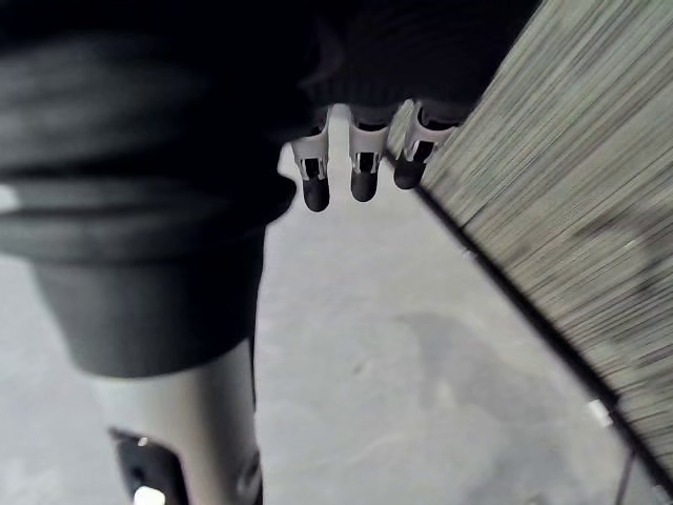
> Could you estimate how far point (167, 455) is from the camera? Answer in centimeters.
6.5 cm.
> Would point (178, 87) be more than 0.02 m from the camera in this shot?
Yes.
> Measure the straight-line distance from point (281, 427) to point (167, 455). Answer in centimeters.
32.2 cm.
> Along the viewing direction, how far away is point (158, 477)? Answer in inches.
2.6 in.
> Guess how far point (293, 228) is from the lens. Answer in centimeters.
57.4 cm.
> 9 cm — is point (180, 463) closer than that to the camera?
Yes.
